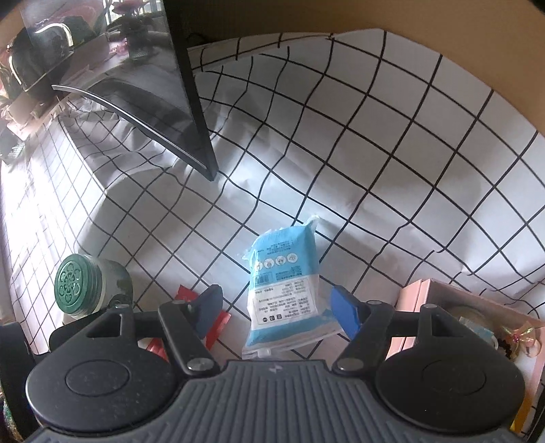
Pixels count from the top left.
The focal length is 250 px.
1. Tell me the distance from the camera to point (x=279, y=29).
17.9 cm
2. How far is point (x=129, y=163) from me, looking through this camera?
30.0 cm
3. Which sits further from the lens, point (x=109, y=171) or point (x=440, y=147)?
point (x=109, y=171)
4. Is point (x=410, y=325) located more distant from the camera compared to point (x=342, y=412)? Reply YES or NO.
YES
5. Tell me the distance from the camera to point (x=307, y=271).
21.6 cm
